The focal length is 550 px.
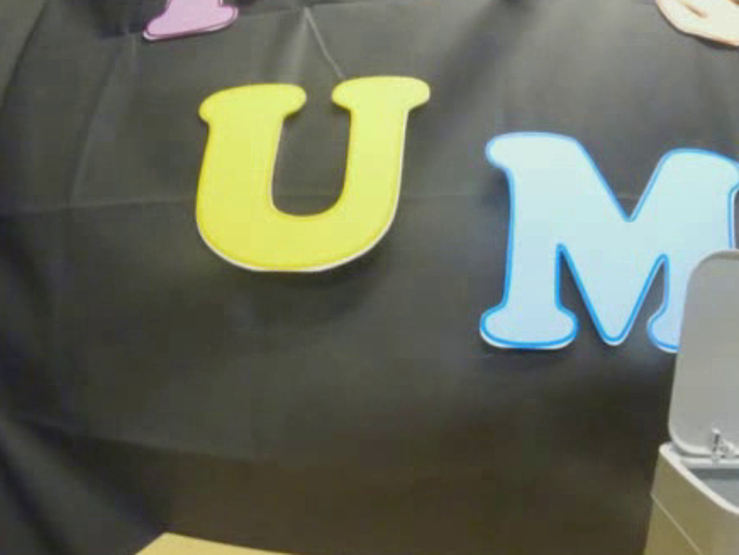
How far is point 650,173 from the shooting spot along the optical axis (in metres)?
0.739

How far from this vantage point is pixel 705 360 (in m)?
0.436

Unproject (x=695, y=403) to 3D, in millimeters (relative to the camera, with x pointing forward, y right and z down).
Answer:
(436, 311, 127)

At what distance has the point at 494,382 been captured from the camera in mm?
725

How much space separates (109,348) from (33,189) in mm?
410

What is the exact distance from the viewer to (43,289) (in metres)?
0.862

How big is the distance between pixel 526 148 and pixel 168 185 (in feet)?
1.855

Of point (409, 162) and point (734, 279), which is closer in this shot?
point (734, 279)

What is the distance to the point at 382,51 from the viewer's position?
2.749ft

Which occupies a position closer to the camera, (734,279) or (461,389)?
(734,279)

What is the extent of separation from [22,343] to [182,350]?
0.360 meters

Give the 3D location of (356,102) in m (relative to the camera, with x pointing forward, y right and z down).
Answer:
(0.822, -0.027, -0.315)

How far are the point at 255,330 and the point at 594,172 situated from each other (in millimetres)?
562

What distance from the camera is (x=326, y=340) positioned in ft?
2.523

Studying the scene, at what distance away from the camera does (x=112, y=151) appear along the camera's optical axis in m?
0.883

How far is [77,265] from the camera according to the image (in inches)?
33.73

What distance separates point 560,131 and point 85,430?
946 mm

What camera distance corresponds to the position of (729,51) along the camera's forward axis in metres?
0.756

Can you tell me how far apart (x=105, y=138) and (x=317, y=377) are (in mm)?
634

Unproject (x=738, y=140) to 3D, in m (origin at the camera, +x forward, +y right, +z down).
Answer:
(0.728, 0.592, -0.290)
